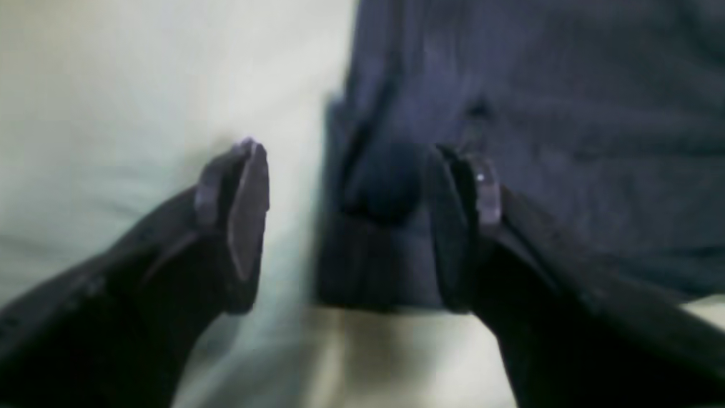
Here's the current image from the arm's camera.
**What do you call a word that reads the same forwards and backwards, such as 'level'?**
A palindrome

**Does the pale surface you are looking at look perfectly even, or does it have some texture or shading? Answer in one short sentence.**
It has soft, blurry streaks of lighter and darker shading.

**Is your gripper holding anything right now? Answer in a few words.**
Nothing, its jaws are open

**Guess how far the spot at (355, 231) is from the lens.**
About 143 millimetres

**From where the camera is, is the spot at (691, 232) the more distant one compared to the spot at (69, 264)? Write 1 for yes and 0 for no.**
1

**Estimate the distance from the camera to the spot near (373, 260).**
About 143 millimetres

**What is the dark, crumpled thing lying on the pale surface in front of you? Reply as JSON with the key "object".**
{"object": "a piece of dark blue fabric, possibly a garment"}

